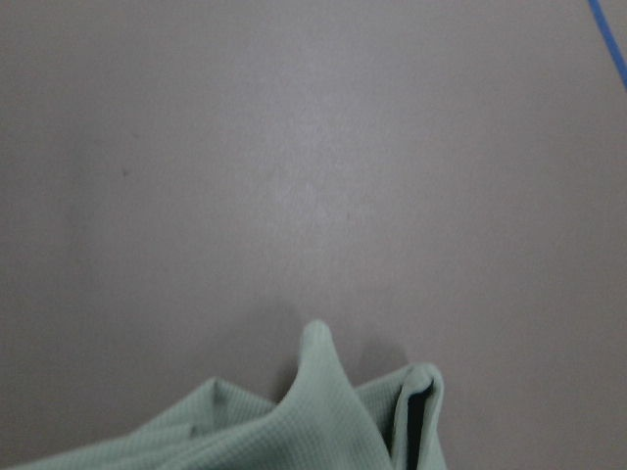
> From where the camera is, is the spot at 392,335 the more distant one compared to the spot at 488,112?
nope
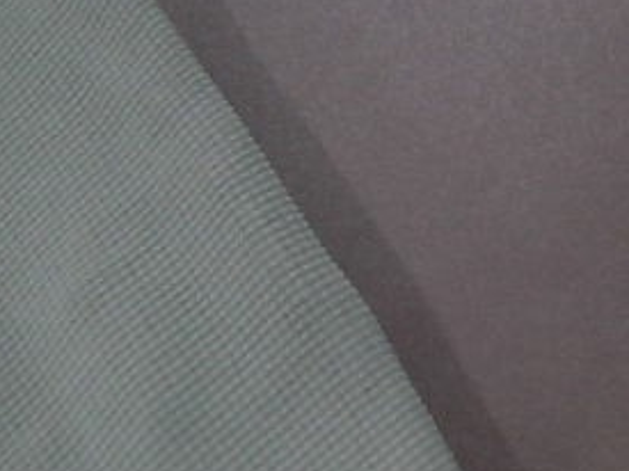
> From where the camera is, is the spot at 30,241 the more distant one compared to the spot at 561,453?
yep
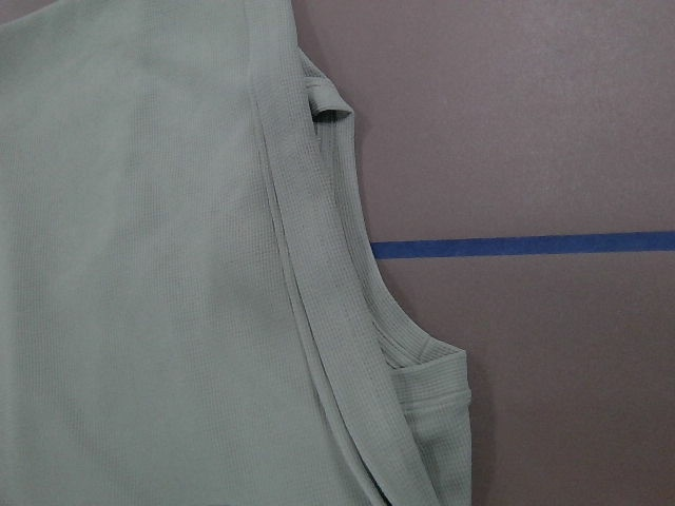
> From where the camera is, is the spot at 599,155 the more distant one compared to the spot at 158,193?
nope
